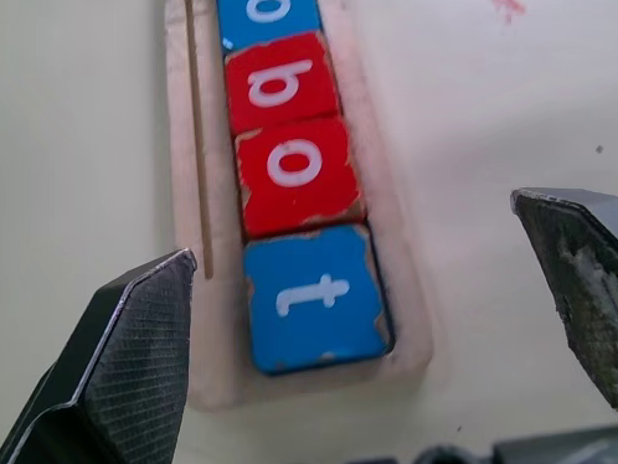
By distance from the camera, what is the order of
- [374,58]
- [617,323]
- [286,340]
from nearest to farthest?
1. [617,323]
2. [286,340]
3. [374,58]

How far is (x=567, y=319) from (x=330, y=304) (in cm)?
4.7

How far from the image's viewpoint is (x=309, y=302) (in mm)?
111

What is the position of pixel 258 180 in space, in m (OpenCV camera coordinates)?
(-0.013, -0.013, 0.123)

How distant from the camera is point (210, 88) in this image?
142 millimetres

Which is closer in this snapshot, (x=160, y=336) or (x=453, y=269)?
(x=160, y=336)

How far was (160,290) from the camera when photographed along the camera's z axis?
8.6cm

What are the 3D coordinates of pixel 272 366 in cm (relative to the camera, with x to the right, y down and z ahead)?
(-0.8, 2.9, 10.6)

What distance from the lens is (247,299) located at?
11.5cm

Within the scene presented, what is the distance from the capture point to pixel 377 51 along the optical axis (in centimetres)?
15.1

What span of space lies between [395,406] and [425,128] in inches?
2.99

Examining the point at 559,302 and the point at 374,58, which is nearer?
the point at 559,302

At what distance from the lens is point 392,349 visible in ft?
0.36

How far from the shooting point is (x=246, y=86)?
0.441 feet

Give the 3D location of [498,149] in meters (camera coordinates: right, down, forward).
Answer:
(0.053, -0.023, 0.136)

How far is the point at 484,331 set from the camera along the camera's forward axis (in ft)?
0.38

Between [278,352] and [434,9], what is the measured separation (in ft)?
0.40

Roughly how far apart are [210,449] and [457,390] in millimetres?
55

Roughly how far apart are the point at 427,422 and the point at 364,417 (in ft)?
0.04

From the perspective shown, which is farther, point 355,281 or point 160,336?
point 355,281

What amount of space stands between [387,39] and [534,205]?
85mm

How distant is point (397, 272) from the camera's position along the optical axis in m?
0.12

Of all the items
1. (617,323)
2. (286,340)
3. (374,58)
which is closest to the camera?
(617,323)
